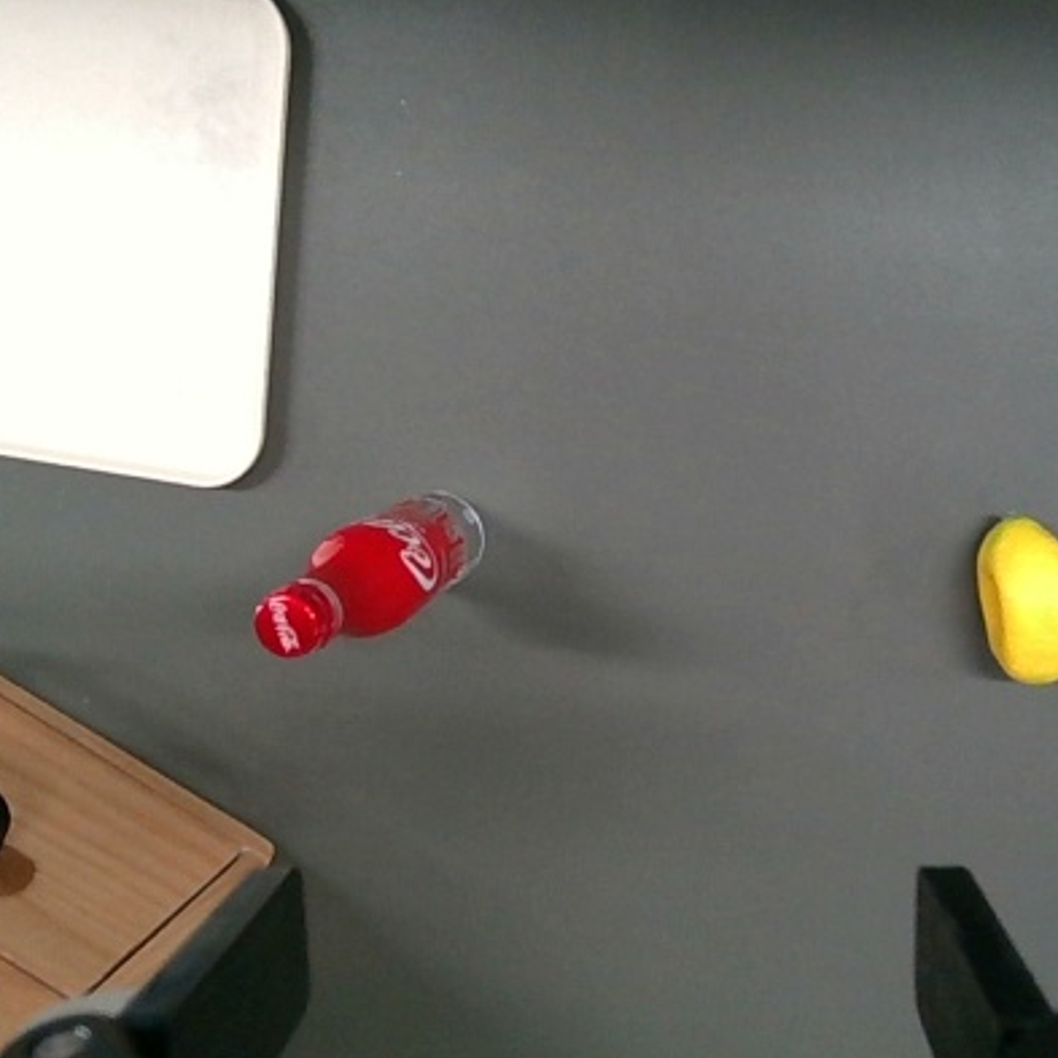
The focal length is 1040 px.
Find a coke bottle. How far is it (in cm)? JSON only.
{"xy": [378, 569], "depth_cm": 44.9}
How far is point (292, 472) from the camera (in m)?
0.57
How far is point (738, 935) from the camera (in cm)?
60.1
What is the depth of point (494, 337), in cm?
55.2
